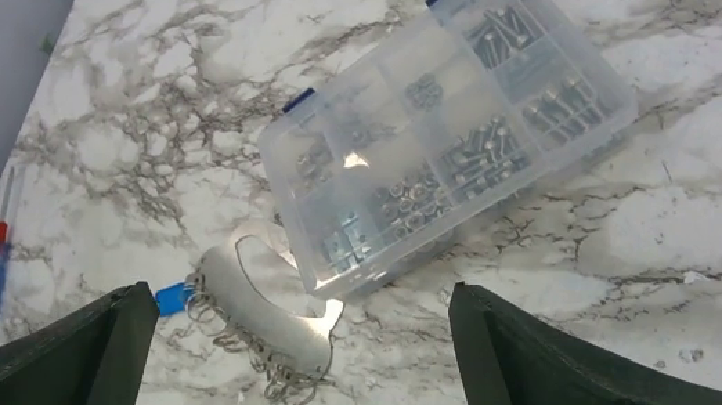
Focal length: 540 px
To line up sideways with the blue key, should the gripper move to the left or to the right?

Left

If the gripper moves 210 mm straight forward, do its fingertips undershoot the position level with the blue key? (yes/no)

No

